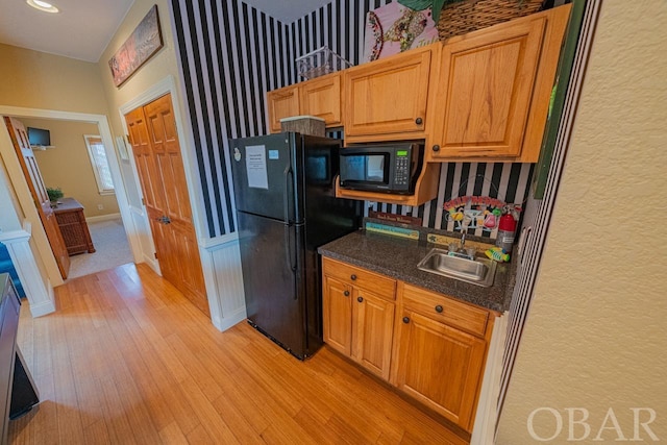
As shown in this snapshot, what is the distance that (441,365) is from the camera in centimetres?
124

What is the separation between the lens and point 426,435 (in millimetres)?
1323

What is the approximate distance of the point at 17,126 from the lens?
2660 millimetres

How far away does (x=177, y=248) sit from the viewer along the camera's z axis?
8.21 feet

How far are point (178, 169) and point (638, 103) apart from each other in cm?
247

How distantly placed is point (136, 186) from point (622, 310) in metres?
3.96

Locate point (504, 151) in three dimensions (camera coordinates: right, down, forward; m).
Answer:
(0.81, -0.34, 1.09)

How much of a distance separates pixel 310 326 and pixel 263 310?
470 millimetres

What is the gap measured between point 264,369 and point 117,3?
3103 mm

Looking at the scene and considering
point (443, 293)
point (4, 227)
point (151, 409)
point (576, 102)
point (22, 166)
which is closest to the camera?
point (576, 102)

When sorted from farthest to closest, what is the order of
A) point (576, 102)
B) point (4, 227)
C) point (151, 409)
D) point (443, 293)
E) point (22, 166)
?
point (22, 166) → point (4, 227) → point (151, 409) → point (443, 293) → point (576, 102)

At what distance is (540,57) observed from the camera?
3.15 ft

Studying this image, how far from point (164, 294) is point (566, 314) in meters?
3.40

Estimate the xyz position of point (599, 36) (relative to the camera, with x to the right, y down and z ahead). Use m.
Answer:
(0.34, -0.23, 0.29)

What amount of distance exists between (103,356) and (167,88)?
218 cm

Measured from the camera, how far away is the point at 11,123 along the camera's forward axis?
2.46m

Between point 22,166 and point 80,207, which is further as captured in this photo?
point 80,207

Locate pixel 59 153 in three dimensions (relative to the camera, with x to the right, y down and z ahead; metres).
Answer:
(-6.24, -1.57, 5.27)

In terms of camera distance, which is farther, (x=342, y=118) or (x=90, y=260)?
(x=90, y=260)

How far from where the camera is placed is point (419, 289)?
48.4 inches

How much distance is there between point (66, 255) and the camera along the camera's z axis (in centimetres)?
331

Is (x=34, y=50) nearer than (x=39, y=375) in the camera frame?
No

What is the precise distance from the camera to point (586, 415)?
374mm
